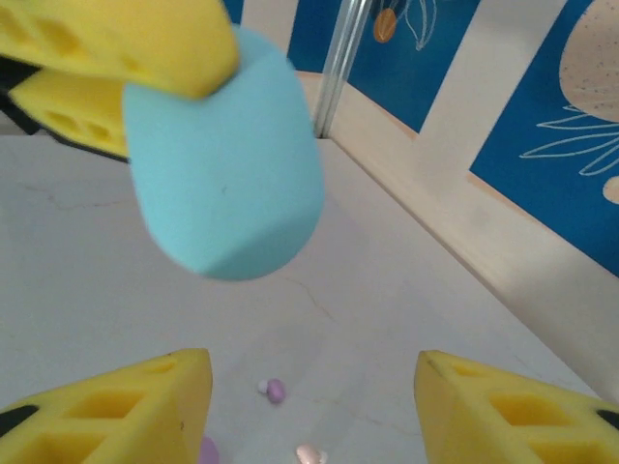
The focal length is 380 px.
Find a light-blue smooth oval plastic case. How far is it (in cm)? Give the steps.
Pixel: (226, 169)
Opposite edges: (134, 183), (312, 134)
Apparent size = √((312 - 134)² + (183 - 134)²) = 185 px
Real size ≈ 3.9 cm
Distance = focal length × real size / apparent size = 380 × 3.9 / 185 = 8.0 cm
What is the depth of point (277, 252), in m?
0.086
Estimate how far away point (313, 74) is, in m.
0.838
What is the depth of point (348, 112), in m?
0.856
